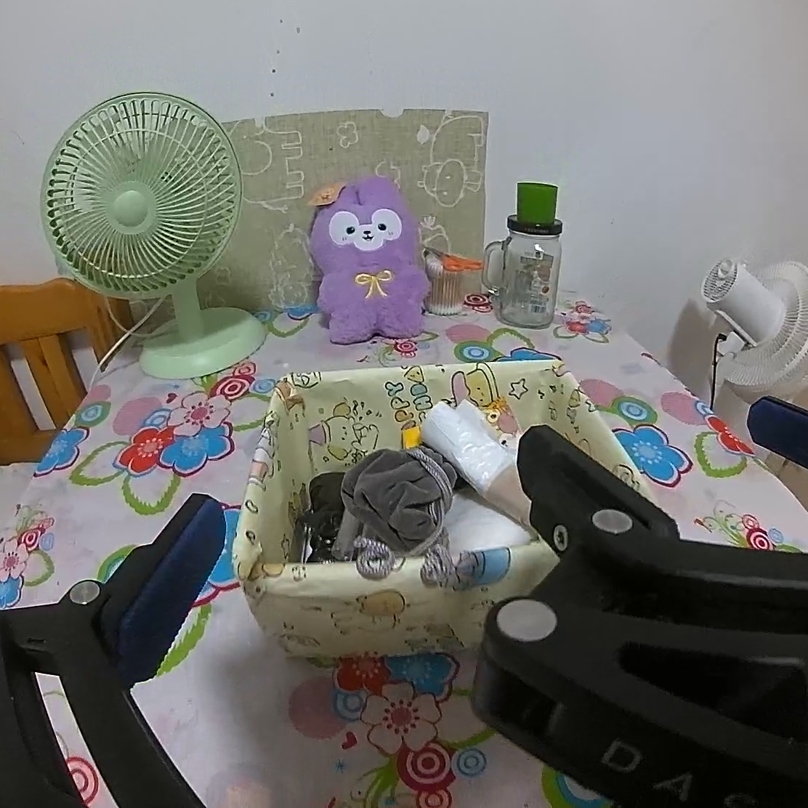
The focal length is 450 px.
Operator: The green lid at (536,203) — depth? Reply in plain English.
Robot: From where the picture was taken, the green lid at (536,203) is about 19.7 in away.
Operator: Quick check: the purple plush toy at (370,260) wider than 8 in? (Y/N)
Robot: N
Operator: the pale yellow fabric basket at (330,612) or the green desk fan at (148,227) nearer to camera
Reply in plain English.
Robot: Of the pale yellow fabric basket at (330,612) and the green desk fan at (148,227), the camera is closer to the pale yellow fabric basket.
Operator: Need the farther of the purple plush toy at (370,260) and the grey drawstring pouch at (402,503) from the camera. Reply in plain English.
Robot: Depth comparison of the purple plush toy at (370,260) and the grey drawstring pouch at (402,503): the farther is the purple plush toy.
